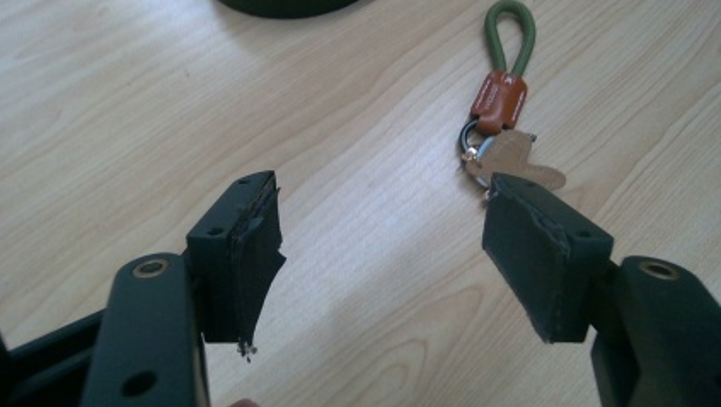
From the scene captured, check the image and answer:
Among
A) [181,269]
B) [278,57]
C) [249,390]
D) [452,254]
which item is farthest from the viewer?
[278,57]

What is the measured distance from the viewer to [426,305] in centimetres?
17.7

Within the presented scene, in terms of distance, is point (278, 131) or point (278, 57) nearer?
point (278, 131)

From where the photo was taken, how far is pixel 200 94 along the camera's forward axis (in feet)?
0.746

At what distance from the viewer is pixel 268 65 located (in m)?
0.234

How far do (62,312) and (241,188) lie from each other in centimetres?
15.4

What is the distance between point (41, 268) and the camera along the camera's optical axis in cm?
18.9

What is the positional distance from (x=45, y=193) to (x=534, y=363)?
269 millimetres

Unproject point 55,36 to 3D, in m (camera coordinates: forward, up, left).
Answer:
(0.249, 0.113, 0.207)

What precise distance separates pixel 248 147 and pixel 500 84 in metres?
0.148

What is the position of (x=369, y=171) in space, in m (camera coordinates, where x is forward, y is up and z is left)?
(0.204, 0.018, -0.005)

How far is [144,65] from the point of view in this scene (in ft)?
0.780

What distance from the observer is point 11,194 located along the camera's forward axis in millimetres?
205

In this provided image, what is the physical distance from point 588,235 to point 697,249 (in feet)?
0.534

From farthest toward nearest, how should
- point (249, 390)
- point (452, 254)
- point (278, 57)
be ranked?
point (278, 57)
point (452, 254)
point (249, 390)

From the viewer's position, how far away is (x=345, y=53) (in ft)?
0.776

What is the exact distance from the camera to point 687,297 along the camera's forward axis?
2.53 inches

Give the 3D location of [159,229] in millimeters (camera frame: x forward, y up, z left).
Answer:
(195, -14, 107)

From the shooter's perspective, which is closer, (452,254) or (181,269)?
(181,269)

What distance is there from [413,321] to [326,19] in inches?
7.86

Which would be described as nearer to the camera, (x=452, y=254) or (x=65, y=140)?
(x=452, y=254)

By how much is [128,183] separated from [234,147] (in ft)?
0.201

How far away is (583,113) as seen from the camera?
215mm
